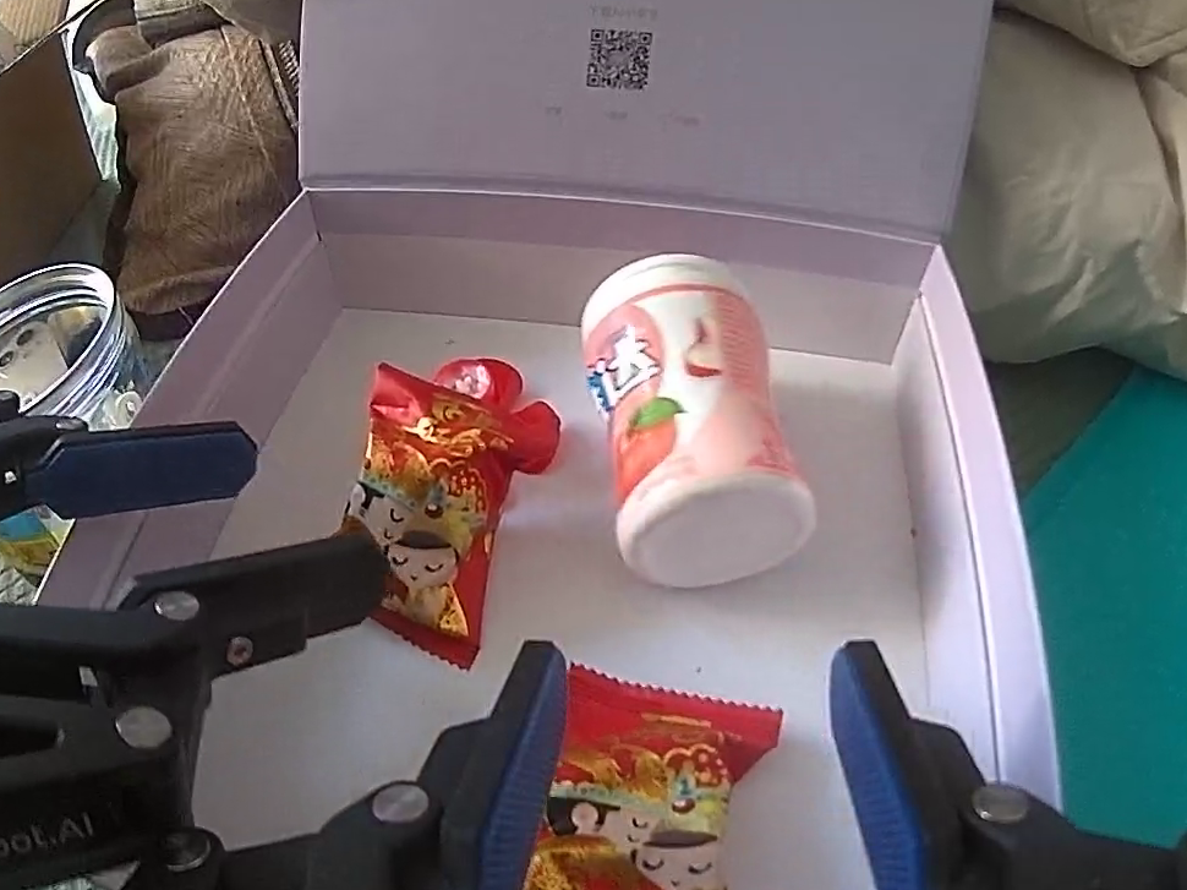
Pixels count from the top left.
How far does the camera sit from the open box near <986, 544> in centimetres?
17.1 centimetres
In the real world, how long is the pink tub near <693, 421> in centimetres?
9.4 centimetres
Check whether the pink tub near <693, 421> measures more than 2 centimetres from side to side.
Yes
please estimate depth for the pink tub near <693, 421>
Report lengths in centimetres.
17.8 centimetres
